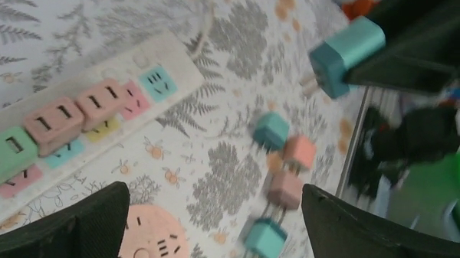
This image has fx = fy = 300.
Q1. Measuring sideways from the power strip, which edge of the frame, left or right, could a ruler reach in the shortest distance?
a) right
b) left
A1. b

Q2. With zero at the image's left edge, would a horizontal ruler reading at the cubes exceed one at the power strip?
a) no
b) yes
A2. b

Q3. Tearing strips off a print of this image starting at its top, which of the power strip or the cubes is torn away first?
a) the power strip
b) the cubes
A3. a

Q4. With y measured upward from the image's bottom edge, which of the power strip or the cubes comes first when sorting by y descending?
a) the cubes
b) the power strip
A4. b

